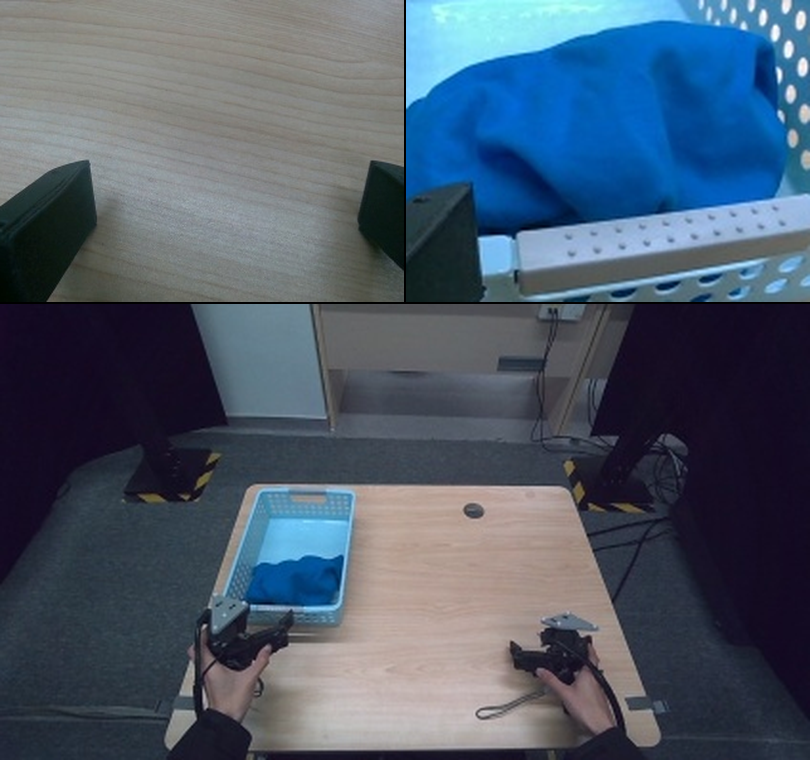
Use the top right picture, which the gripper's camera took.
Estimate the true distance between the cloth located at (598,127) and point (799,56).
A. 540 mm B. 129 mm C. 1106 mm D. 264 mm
B.
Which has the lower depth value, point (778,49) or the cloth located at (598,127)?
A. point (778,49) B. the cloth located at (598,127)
B.
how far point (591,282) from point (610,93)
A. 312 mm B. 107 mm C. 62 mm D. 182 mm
C.
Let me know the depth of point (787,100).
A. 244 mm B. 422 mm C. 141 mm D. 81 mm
A.
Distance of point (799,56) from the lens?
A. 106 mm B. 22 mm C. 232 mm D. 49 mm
C.
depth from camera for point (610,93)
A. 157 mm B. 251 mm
A.
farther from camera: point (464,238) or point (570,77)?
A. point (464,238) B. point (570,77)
B.
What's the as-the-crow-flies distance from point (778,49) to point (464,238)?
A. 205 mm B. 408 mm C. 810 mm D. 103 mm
A.
